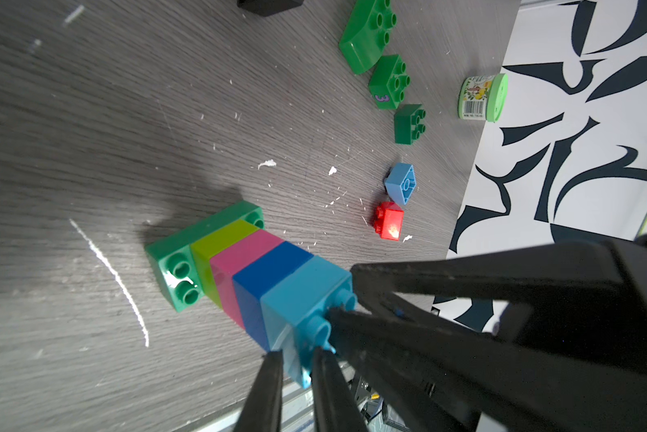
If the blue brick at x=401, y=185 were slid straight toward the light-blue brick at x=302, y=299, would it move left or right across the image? left
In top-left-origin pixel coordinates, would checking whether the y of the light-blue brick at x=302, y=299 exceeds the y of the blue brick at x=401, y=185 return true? yes
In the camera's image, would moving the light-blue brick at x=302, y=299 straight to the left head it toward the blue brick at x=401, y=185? no
